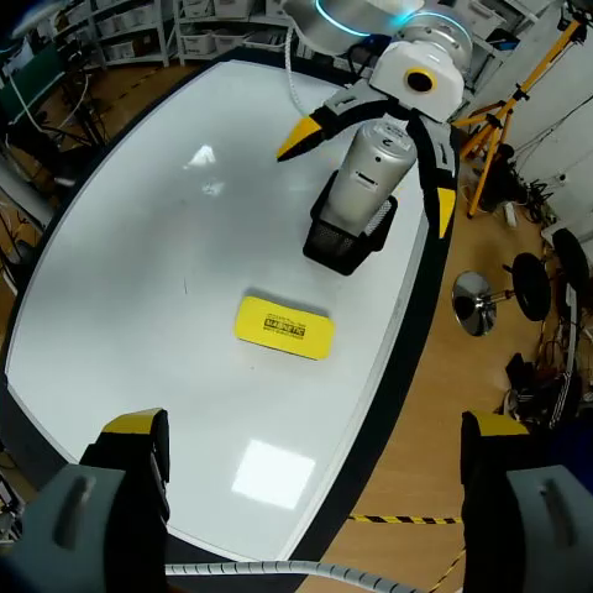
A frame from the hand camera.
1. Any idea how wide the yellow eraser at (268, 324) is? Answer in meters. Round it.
roughly 0.05 metres
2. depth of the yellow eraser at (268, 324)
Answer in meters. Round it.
roughly 0.28 metres
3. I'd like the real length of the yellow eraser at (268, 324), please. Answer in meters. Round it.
roughly 0.11 metres
